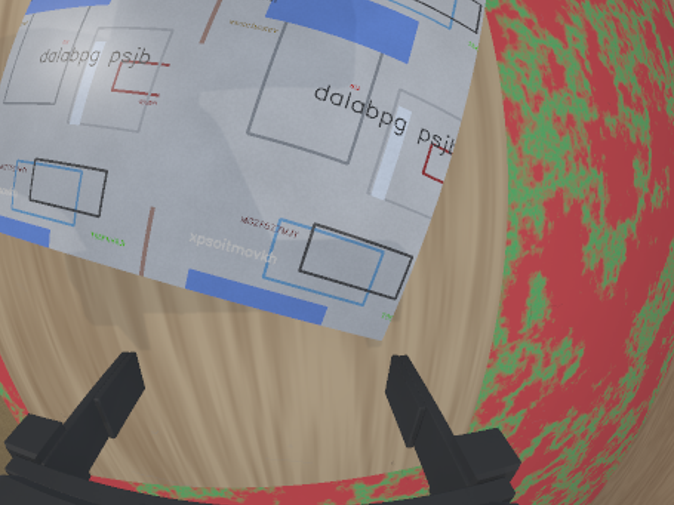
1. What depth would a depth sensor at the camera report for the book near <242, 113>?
Roughly 0.08 m.
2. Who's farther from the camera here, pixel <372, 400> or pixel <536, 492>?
Pixel <536, 492> lies farther out.
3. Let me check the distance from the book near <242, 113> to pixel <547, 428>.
That's roughly 0.27 m.
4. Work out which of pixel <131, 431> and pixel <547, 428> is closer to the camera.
Going with pixel <131, 431>.
